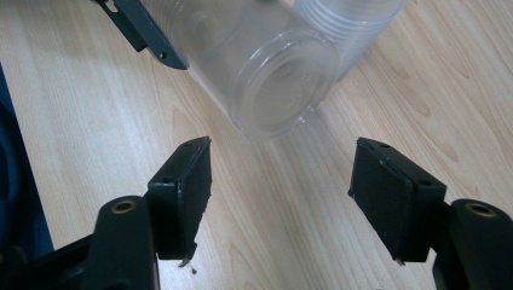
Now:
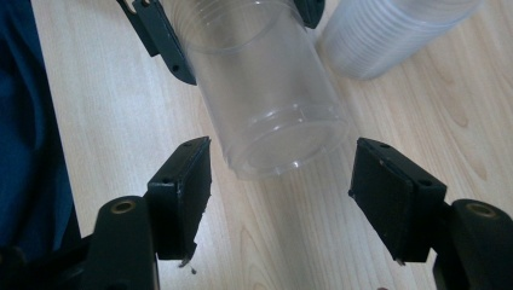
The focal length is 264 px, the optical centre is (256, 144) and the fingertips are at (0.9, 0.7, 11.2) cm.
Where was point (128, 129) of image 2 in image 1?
[105, 164]
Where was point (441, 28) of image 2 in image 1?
[382, 23]
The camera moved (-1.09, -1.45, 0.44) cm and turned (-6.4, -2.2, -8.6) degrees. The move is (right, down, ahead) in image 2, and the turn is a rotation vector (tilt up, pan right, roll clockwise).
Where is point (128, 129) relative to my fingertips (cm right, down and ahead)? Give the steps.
Same point in image 1: (105, 164)
Lens distortion: small
Corrected for the turn = (105, 164) rotated by (6.4, 2.2, 8.6) degrees = (119, 113)
Disparity in y = 113 − 129 = -16 px
Pixels from centre = 113 − 144 = -31 px
Depth = (focal length × move down − pixels from centre × move ahead) / disparity = (264 × (-1.45) − (-31) × 0.44) / (-16) = (-382.8 − (-13.64)) / (-16) = -369.16 / (-16) = 23.1 cm
Right of the camera = (x − centre x) × depth / focal length = (128 − 256) × 23.1 / 264 = -11.2 cm
Down from the camera = (y − centre y) × depth / focal length = (129 − 144) × 23.1 / 264 = -1.3 cm
Offset = (right, down, depth) − fingertips = (-11.2, -1.3, 23.1) − (0.9, 0.7, 11.2) = (-12.1, -2.0, 11.9) cm
Is that point where the fingertips would close? no
